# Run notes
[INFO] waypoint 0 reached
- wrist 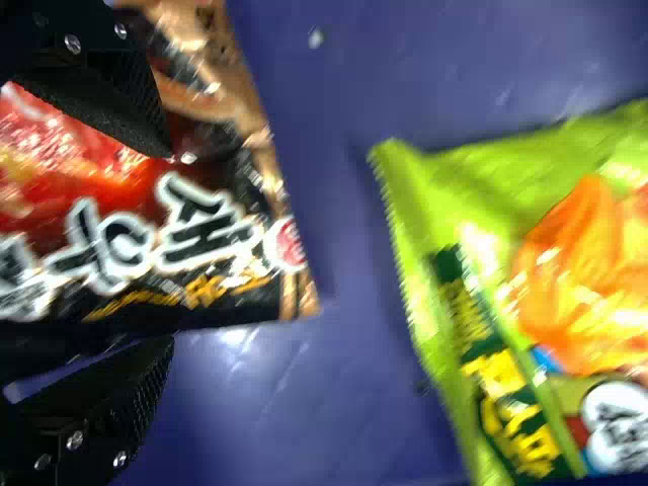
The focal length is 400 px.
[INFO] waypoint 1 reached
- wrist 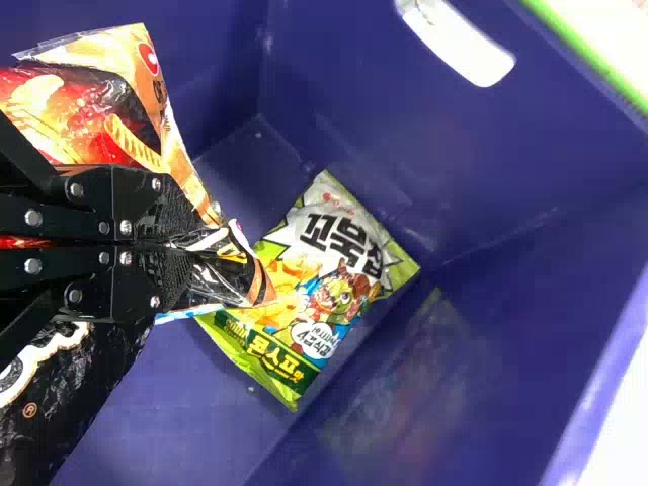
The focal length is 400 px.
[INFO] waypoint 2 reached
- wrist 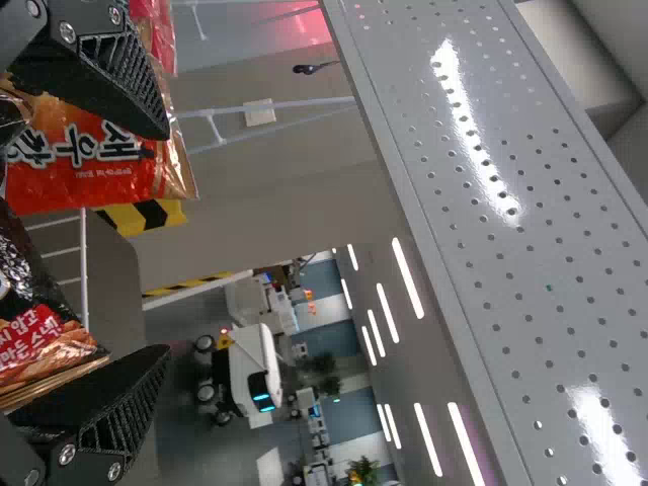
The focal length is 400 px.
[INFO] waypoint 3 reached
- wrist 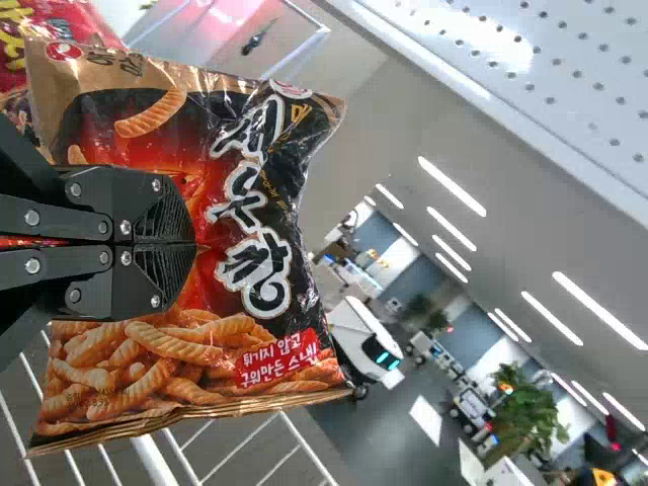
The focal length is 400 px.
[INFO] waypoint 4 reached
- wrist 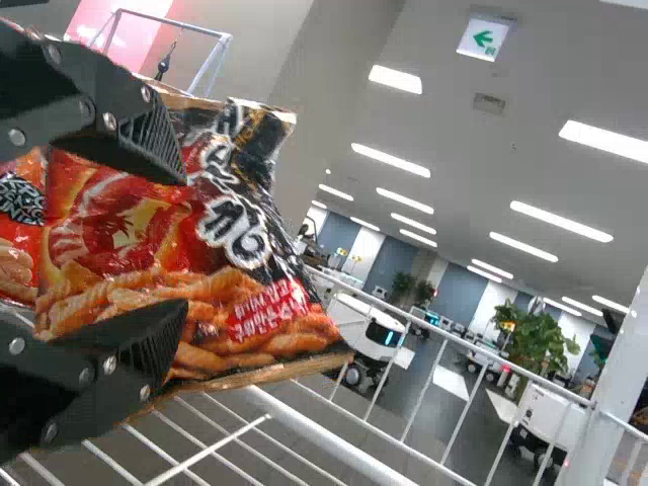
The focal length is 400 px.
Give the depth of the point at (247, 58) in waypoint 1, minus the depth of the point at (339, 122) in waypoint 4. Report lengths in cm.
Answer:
-177.7 centimeters
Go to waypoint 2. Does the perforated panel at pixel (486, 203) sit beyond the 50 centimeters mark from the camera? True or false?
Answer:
false
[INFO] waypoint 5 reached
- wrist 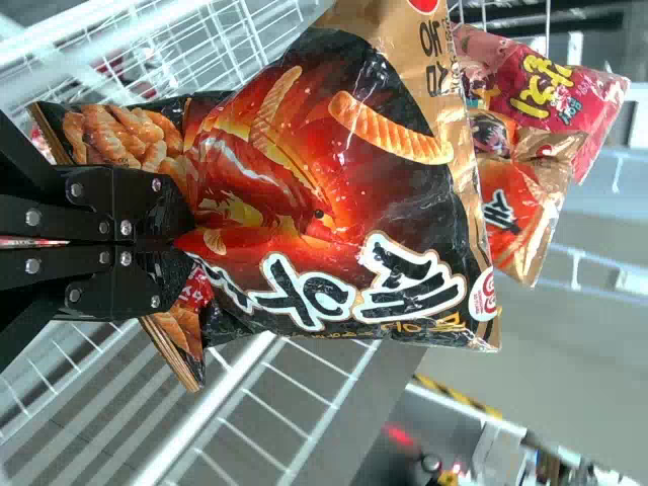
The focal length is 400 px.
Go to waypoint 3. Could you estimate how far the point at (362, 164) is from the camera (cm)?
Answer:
191.6 centimeters
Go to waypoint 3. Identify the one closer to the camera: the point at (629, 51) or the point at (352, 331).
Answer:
the point at (629, 51)
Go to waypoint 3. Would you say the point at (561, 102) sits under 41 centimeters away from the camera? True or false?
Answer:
true
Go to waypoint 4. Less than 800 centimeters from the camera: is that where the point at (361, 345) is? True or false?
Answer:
true
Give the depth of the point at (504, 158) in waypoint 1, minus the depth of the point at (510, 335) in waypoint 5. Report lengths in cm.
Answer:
-116.2 centimeters
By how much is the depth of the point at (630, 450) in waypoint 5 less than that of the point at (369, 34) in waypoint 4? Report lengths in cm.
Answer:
58.7 centimeters
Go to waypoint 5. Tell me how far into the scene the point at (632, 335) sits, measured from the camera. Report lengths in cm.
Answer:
126.6 centimeters
